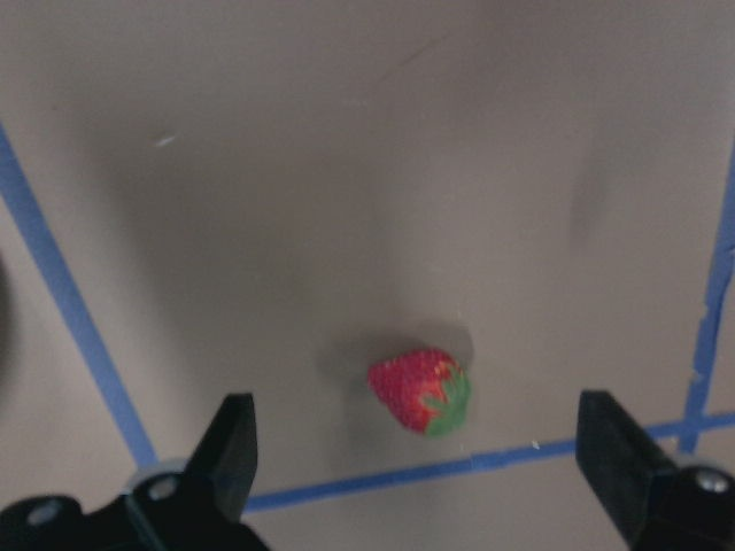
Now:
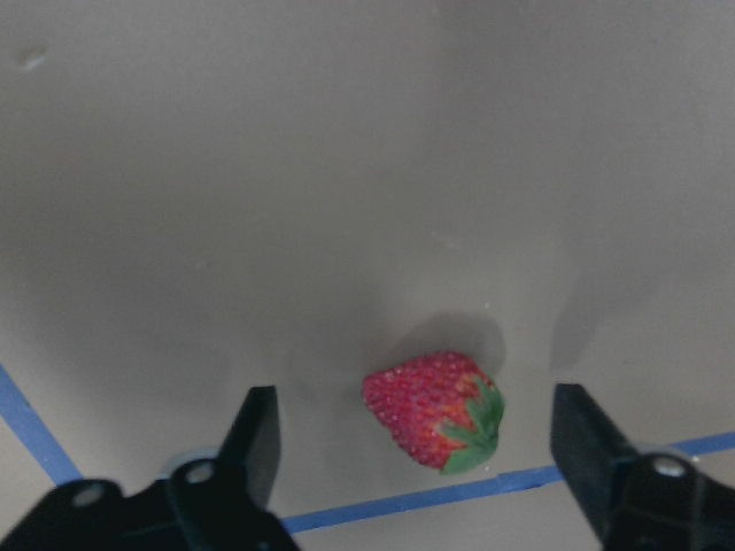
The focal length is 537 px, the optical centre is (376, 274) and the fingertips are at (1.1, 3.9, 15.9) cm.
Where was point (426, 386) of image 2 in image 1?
[414, 371]
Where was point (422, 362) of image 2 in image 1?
[411, 354]
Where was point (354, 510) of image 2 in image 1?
[359, 482]
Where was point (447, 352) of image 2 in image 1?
[429, 347]
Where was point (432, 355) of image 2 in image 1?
[418, 349]
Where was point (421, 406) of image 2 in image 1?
[409, 385]
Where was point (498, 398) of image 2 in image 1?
[466, 381]
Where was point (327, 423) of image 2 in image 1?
[340, 402]
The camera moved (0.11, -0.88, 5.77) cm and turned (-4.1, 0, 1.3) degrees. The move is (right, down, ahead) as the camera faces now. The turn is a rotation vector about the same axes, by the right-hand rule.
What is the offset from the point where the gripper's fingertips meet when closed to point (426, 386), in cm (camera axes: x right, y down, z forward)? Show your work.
Match in image 1: (414, 371)
Lens distortion: small
Corrected for the turn = (414, 371) rotated by (4.1, 0, -1.3) degrees = (415, 331)
Parallax in y = 331 − 386 = -55 px
Pixels from centre = 331 − 274 = 57 px
Depth = (focal length × move down − pixels from centre × move ahead) ÷ parallax = (537 × (-0.88) − 57 × 5.77) ÷ (-55) = (-472.56 − 328.89) ÷ (-55) = -801.45 ÷ (-55) = 14.6 cm
Right of the camera = (x − centre x) × depth ÷ focal length = (426 − 376) × 14.6 ÷ 537 = 1.4 cm
Down from the camera = (y − centre y) × depth ÷ focal length = (386 − 274) × 14.6 ÷ 537 = 3.0 cm
From the fingertips = (right, down, depth) − fingertips = (1.4, 3.0, 14.6) − (1.1, 3.9, 15.9) = (0.3, -0.9, -1.3) cm
Between the fingers? maybe
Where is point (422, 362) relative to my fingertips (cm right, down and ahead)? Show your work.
Match in image 1: (411, 354)
Lens distortion: small
Corrected for the turn = (411, 354) rotated by (4.1, 0, -1.3) degrees = (412, 314)
Parallax in y = 314 − 362 = -48 px
Pixels from centre = 314 − 274 = 40 px
Depth = (focal length × move down − pixels from centre × move ahead) ÷ parallax = (537 × (-0.88) − 40 × 5.77) ÷ (-48) = (-472.56 − 230.8) ÷ (-48) = -703.36 ÷ (-48) = 14.7 cm
Right of the camera = (x − centre x) × depth ÷ focal length = (422 − 376) × 14.7 ÷ 537 = 1.3 cm
Down from the camera = (y − centre y) × depth ÷ focal length = (362 − 274) × 14.7 ÷ 537 = 2.4 cm
From the fingertips = (right, down, depth) − fingertips = (1.3, 2.4, 14.7) − (1.1, 3.9, 15.9) = (0.2, -1.5, -1.2) cm
Between the fingers? maybe
